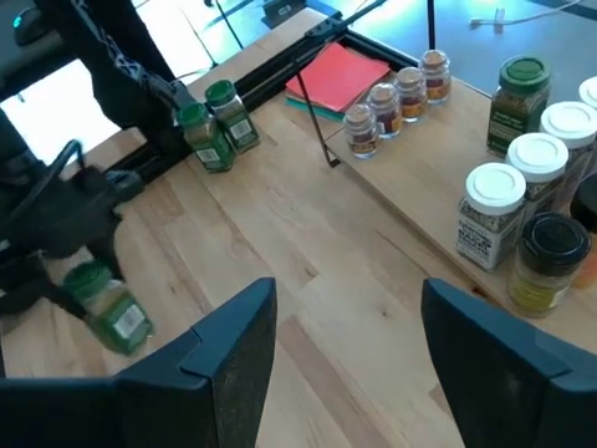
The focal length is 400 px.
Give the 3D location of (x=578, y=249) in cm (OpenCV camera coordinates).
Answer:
(19.5, 1.8, 27.1)

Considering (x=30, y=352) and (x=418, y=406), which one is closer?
(x=418, y=406)

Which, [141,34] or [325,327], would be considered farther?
[141,34]

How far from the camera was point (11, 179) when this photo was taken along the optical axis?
12.47 inches

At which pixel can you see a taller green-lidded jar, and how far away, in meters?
(519, 87), 0.373 meters

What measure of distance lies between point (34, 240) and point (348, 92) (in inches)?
19.01

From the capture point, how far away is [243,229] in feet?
1.862

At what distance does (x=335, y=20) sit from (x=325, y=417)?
680mm

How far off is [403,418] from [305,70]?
22.11 inches

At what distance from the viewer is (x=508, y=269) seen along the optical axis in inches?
14.71

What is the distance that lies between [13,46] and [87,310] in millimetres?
682

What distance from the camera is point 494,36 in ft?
6.085

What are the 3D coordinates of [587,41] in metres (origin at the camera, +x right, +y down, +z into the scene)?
(1.236, -0.779, 1.661)

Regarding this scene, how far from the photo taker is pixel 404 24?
2126 millimetres

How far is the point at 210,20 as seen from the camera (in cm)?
270.1

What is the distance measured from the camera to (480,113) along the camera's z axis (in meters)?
0.500

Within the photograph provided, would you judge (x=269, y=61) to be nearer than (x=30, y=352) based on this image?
No

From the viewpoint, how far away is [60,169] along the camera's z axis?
336mm
